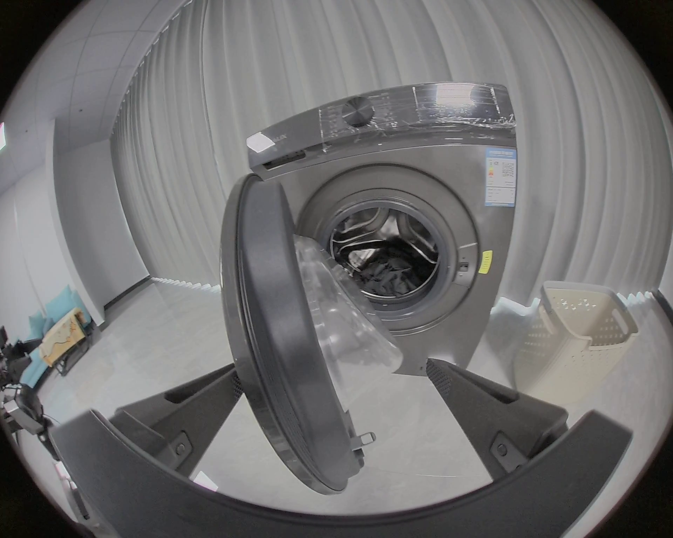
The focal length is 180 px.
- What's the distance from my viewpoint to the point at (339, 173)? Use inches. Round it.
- 14 in
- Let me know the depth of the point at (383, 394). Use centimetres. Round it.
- 56 cm
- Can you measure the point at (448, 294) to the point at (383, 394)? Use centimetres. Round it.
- 43 cm
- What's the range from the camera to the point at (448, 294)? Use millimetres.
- 399 mm
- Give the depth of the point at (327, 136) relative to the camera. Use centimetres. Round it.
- 31 cm
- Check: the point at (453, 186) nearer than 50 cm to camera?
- Yes
